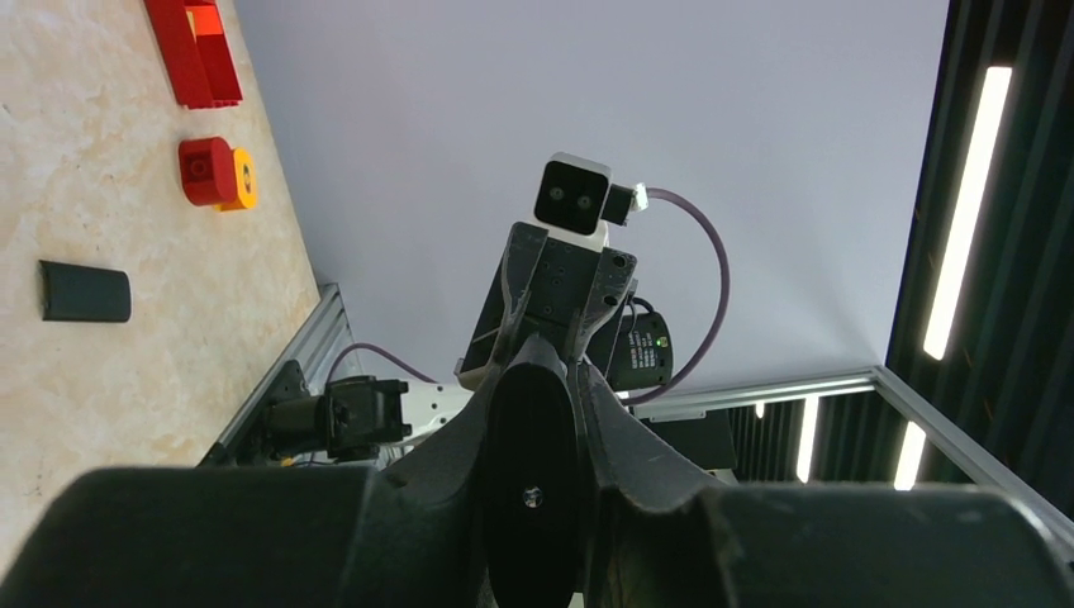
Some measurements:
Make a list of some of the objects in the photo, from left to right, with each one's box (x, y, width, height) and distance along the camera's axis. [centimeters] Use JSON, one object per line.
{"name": "red and yellow toy", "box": [144, 0, 98, 109], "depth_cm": 49.6}
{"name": "red and yellow toy", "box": [179, 137, 78, 75], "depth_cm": 50.8}

